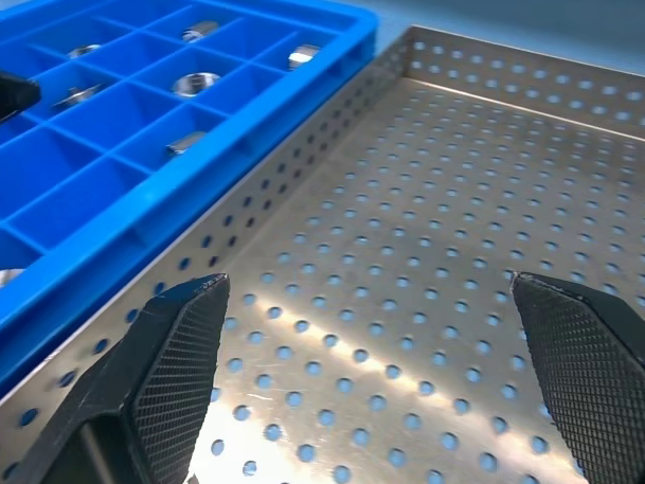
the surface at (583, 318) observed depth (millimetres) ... 76
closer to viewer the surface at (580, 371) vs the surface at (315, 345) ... surface at (580, 371)
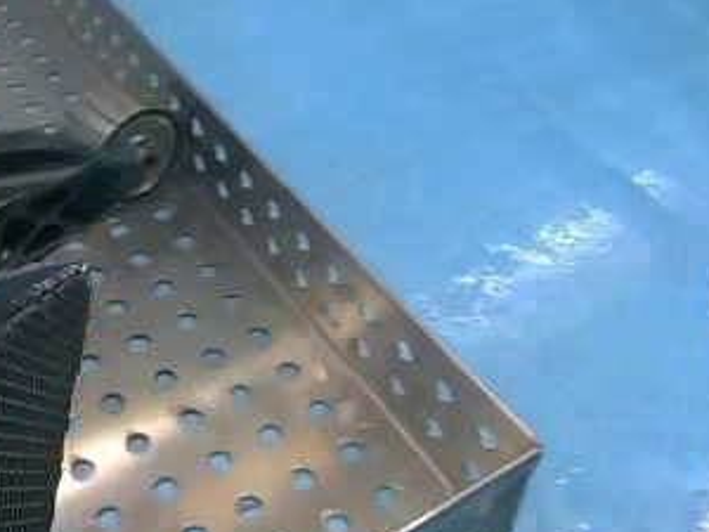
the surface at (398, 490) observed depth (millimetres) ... 229
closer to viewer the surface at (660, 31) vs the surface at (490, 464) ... surface at (490, 464)
